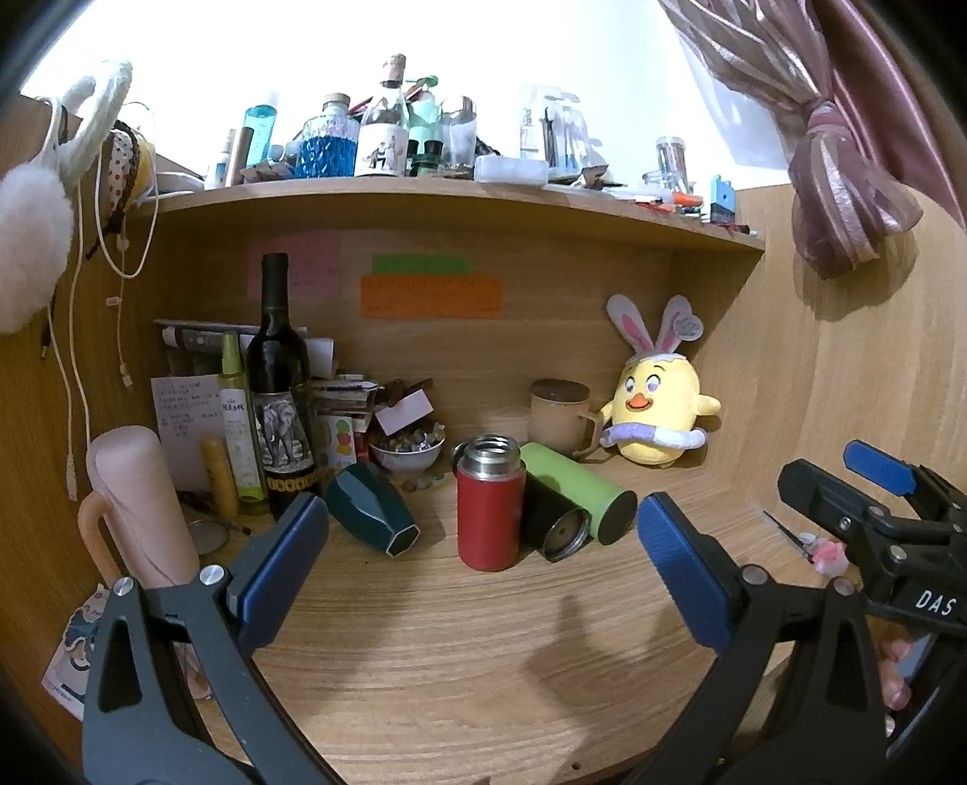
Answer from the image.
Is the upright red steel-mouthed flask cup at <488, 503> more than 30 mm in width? yes
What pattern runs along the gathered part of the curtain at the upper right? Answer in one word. Stripes
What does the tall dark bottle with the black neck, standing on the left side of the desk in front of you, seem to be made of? It seems to be made of dark glass.
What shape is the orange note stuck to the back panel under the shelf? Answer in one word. Rectangular
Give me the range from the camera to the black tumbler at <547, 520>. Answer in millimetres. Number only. 332
